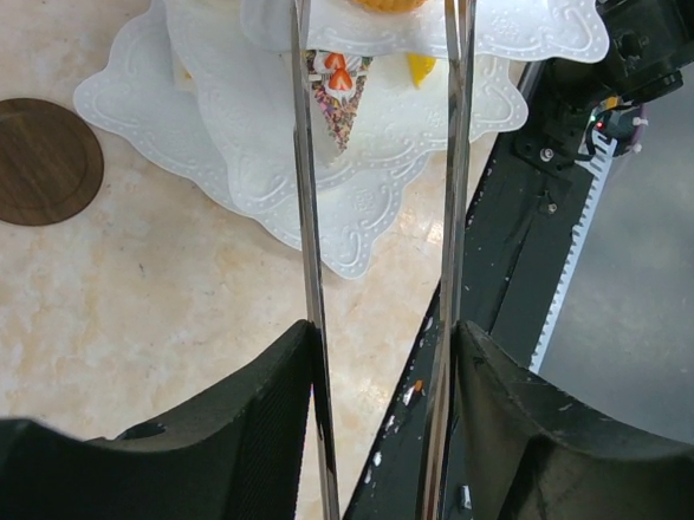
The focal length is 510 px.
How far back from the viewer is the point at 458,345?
0.14 m

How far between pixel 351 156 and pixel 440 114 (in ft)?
0.23

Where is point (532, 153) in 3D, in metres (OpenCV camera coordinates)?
(0.183, -0.105, 0.491)

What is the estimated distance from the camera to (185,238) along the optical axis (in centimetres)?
40.6

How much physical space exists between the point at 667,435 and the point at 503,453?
0.57 meters

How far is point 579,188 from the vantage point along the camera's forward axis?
50.8 centimetres

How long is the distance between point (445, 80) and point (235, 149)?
5.43 inches

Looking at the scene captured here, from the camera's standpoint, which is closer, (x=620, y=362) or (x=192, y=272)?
(x=192, y=272)

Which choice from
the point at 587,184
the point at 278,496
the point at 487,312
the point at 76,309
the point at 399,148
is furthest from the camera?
the point at 587,184

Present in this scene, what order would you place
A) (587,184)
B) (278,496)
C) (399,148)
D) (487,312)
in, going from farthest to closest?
(587,184), (487,312), (399,148), (278,496)

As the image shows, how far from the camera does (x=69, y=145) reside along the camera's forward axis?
38.1 centimetres

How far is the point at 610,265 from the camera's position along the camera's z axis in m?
0.52

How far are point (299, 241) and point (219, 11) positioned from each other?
0.600ft

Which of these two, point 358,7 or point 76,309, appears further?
point 76,309

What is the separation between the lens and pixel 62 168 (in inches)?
14.94

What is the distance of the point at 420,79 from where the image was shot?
0.31m

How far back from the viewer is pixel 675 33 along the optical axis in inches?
14.80

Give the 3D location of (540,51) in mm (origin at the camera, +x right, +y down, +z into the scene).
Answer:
(76, -81, 195)

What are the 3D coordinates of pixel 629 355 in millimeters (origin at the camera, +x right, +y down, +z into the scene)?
(302, 102, 521)

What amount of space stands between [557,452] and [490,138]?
464 mm

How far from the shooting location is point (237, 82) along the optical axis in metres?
0.28

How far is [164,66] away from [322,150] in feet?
0.62

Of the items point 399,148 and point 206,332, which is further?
point 206,332
